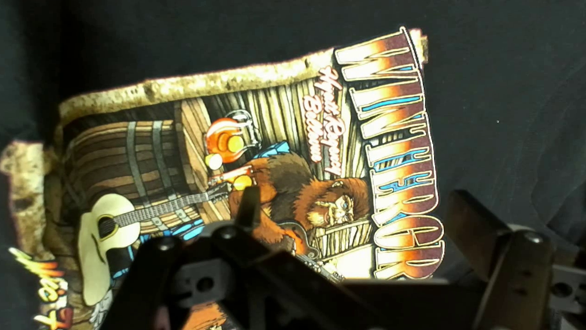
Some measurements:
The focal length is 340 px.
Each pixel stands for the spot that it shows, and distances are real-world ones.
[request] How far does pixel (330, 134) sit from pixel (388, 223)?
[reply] The distance is about 8.8cm.
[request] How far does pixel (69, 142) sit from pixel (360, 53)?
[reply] The distance is about 18.1cm.
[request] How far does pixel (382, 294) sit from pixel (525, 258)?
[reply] The distance is about 4.5cm.
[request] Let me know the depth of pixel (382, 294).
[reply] Approximately 8.9cm.
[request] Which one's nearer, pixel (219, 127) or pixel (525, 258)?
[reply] Pixel (525, 258) is closer.
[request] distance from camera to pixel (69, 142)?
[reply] 19.3cm or so.
